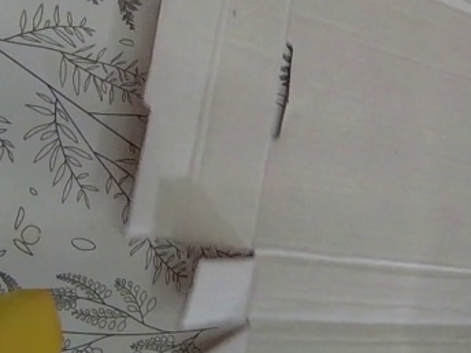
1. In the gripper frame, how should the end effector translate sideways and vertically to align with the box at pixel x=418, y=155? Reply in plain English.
The alignment correction needed for the box at pixel x=418, y=155 in the tool frame is 4.7 cm to the right and 5.5 cm down.
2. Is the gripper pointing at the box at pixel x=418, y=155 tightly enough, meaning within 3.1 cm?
No.
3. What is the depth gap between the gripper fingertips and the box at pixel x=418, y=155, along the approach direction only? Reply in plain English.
Along the tool axis, the box at pixel x=418, y=155 sits beyond the tool tip by 14.8 cm.
